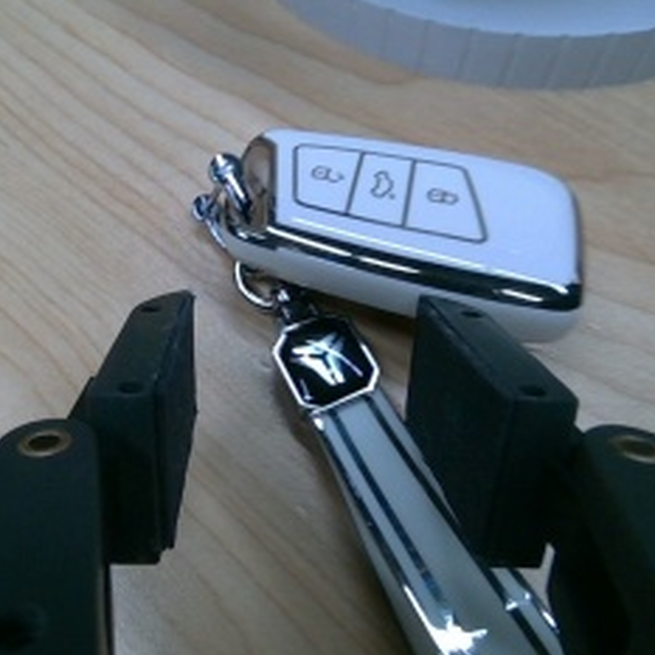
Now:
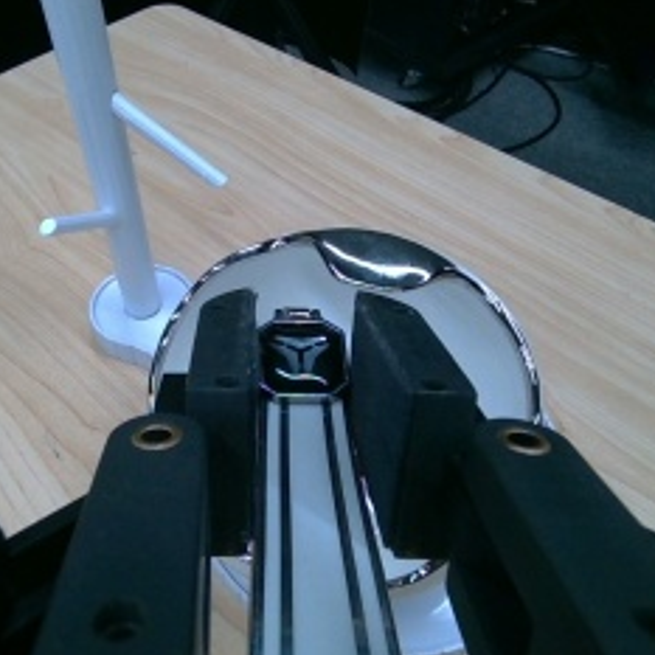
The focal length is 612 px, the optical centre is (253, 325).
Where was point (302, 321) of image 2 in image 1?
moved
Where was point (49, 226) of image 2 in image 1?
out of view
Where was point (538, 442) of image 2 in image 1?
on the gripper
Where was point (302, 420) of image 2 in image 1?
moved
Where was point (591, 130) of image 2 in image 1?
out of view
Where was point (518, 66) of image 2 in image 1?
out of view
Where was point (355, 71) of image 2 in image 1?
out of view
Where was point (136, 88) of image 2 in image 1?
out of view
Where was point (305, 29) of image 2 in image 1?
out of view
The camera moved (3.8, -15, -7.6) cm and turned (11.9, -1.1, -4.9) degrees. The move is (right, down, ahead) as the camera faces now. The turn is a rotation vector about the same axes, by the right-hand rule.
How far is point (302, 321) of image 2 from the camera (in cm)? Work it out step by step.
Match in image 1: it moved, so can't triangulate
Estimated depth: about 12.7 cm
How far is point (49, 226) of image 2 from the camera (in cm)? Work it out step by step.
Match in image 1: out of view, so can't triangulate
Estimated depth: about 23.1 cm
